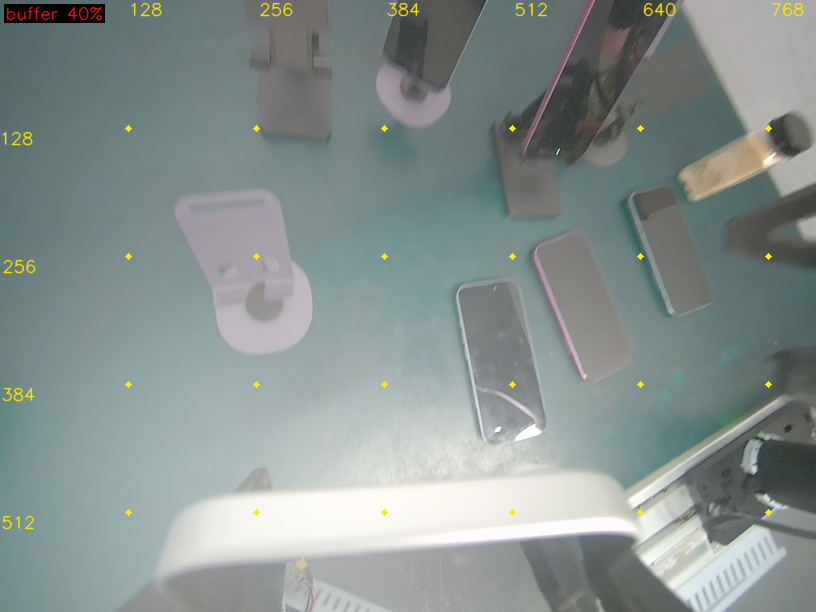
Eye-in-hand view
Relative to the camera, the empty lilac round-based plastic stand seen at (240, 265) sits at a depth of 0.245 meters.
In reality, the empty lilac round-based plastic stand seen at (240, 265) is 0.064 meters wide.
